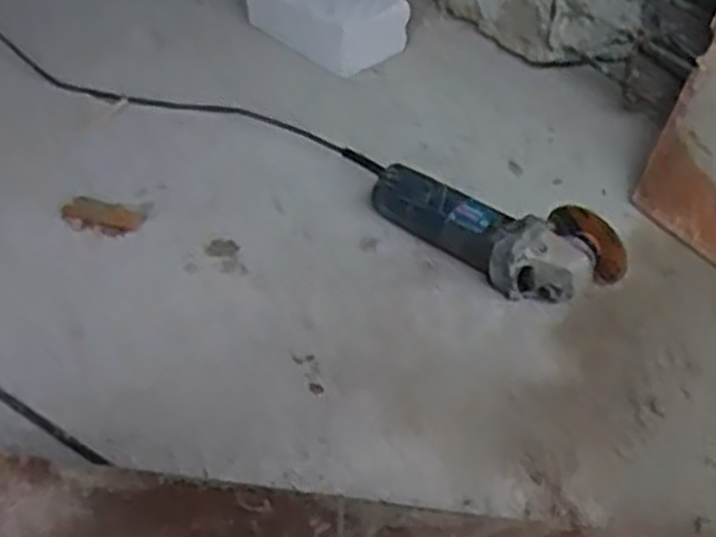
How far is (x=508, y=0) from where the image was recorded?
1.304 m

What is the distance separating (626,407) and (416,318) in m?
0.216

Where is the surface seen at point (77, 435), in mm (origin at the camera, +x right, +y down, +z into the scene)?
(-232, 139, 826)

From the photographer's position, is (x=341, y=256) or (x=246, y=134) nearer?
(x=341, y=256)

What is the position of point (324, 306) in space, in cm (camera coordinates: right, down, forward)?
(-3.2, 3.8, 96.0)

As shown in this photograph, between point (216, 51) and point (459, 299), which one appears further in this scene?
point (216, 51)

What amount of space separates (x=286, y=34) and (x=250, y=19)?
0.210 feet

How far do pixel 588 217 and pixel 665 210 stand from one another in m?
0.143

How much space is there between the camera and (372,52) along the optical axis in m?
1.295

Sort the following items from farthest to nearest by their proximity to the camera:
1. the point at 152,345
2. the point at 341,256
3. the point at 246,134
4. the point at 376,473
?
the point at 246,134 > the point at 341,256 > the point at 152,345 > the point at 376,473

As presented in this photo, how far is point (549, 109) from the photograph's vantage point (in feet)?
4.053

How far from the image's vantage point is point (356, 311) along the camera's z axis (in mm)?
955

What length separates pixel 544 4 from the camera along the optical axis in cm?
123.1

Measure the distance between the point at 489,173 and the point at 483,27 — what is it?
317mm

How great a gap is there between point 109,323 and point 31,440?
15.4 centimetres

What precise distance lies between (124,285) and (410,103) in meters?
0.458

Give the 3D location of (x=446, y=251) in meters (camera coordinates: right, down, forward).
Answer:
(0.093, -0.018, 1.030)

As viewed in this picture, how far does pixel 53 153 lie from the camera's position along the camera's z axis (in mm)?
1108

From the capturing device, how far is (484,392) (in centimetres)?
89.3

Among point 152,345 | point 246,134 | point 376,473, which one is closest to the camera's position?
point 376,473

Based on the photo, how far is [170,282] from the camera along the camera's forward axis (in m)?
0.991

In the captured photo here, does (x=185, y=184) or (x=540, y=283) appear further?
(x=185, y=184)

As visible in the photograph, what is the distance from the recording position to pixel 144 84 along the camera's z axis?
124.9 centimetres
